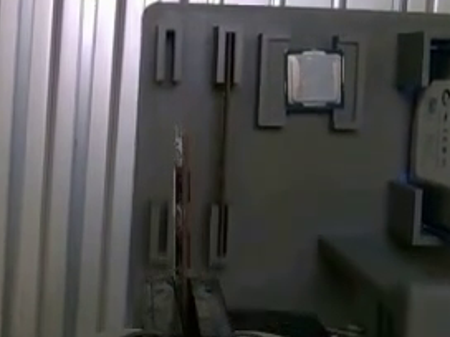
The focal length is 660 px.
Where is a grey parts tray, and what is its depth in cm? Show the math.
Location: (306, 172)
Edge pixels: (135, 154), (406, 169)
Span in the image = √((406 − 135)² + (169 − 154)²) = 271 px
True span ≈ 17.0 cm
Distance = focal length × true span / span in the image = 660 × 17.0 / 271 = 41.4 cm
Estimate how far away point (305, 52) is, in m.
0.395
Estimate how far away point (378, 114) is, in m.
0.407
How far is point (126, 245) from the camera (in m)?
0.421
